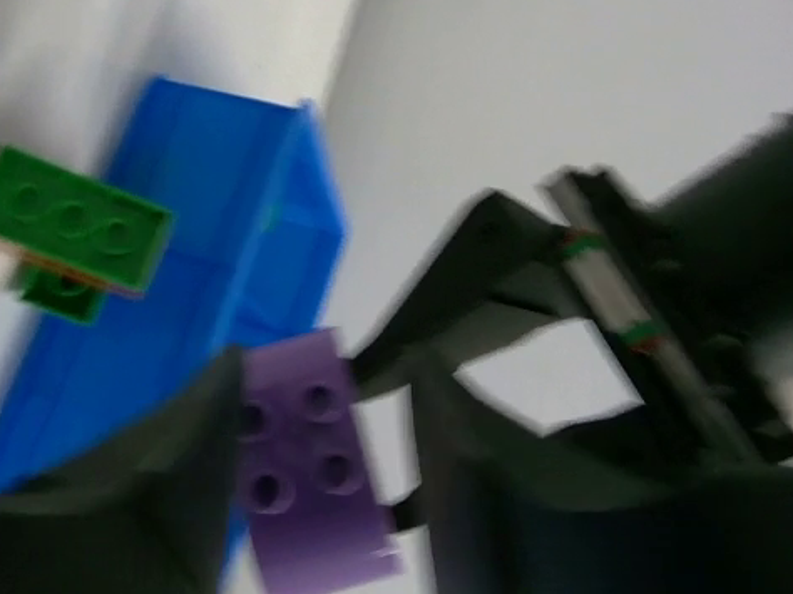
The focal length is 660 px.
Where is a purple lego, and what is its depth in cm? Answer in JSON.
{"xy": [320, 529], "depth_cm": 14.4}
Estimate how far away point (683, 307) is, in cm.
14.4
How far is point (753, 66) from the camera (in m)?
0.614
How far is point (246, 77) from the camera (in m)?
0.447
